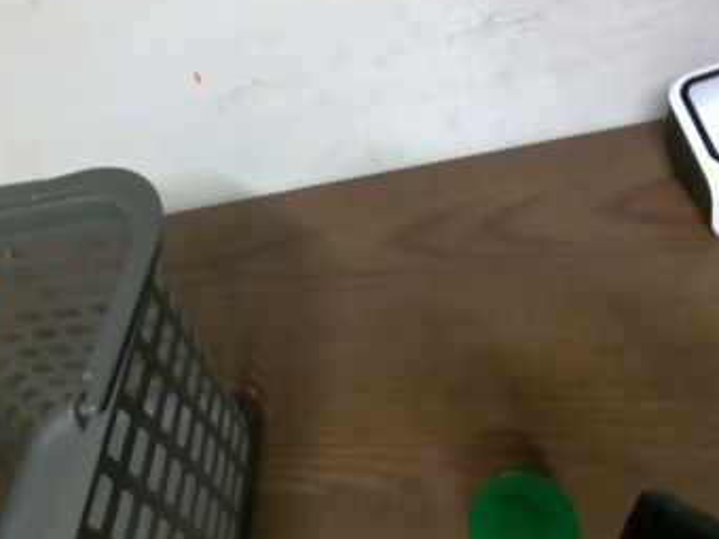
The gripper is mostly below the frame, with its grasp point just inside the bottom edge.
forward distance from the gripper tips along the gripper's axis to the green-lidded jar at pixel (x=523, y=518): 240 millimetres
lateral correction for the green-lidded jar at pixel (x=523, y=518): right
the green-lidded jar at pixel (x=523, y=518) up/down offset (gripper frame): 238 millimetres down
